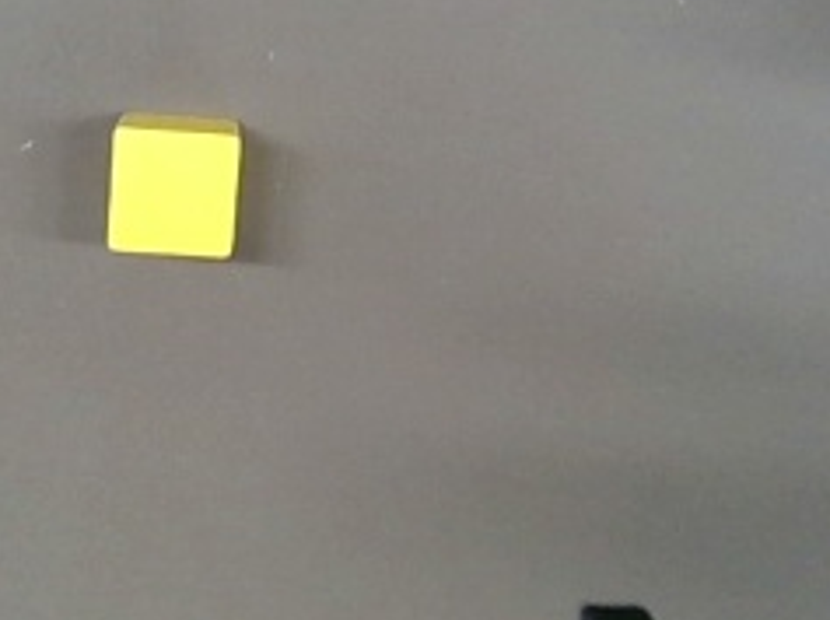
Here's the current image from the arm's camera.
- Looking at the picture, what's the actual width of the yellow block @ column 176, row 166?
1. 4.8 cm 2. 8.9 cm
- 1
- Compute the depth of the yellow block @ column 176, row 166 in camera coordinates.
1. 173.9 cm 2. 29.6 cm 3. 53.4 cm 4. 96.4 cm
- 3
